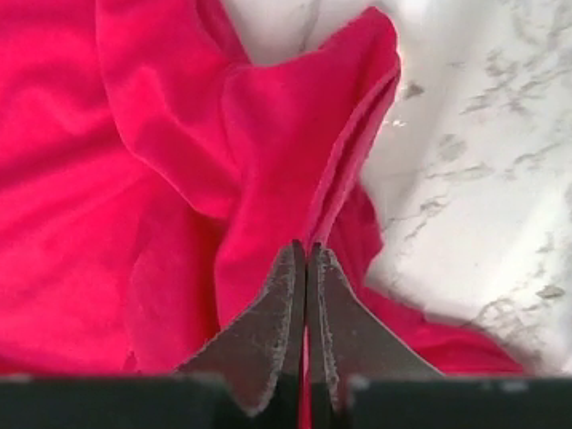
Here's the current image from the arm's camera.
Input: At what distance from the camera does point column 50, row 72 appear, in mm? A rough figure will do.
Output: Approximately 269 mm
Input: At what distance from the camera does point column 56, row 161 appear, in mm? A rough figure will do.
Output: Approximately 284 mm
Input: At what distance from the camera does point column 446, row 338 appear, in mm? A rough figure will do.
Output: Approximately 312 mm
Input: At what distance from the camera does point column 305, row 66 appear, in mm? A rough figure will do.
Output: Approximately 236 mm
